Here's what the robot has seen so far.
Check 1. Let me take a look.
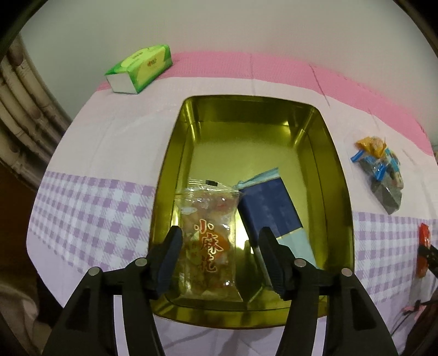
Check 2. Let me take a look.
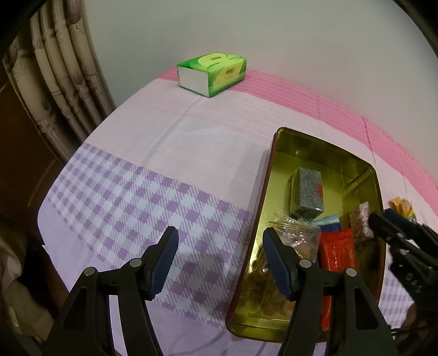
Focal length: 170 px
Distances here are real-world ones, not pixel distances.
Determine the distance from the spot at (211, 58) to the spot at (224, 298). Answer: ~16.2 inches
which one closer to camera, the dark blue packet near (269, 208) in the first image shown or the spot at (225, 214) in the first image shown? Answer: The spot at (225, 214) in the first image shown
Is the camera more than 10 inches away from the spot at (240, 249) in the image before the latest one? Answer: No
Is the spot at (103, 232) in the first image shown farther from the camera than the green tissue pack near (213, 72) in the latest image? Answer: No
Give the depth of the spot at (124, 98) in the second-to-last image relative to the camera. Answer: ~10.9 inches
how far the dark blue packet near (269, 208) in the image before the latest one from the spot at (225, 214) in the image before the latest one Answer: ~2.0 inches
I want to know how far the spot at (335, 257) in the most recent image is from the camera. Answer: ~5.3 inches
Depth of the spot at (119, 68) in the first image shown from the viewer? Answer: ~9.3 inches
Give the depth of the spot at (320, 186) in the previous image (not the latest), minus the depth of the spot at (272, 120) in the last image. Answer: -3.8 inches
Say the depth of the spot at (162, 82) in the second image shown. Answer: ~13.6 inches
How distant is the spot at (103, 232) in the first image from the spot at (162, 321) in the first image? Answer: ~4.8 inches
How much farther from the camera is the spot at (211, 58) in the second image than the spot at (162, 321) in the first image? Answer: 6.4 inches
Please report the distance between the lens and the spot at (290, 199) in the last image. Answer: ~7.8 inches
